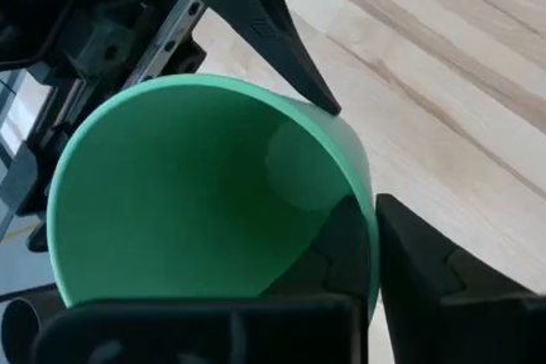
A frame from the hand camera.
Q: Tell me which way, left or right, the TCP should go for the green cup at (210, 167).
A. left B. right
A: A.
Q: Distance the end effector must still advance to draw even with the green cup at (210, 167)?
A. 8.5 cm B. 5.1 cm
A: B.
